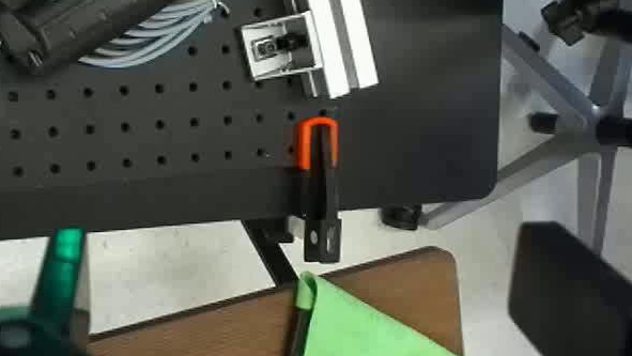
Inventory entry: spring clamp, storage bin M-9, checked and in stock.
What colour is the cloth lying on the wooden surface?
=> Bright green
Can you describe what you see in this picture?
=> I'm looking down at a black tabletop with rows of holes, with a clamp on its edge, a metal bracket and a bundle of cable on it, and a wooden surface with a cloth on it nearby.
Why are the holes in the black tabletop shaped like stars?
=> They aren't star-shaped; the holes in the black tabletop are round.
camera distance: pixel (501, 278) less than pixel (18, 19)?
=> no
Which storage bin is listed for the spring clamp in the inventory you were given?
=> Bin M-9
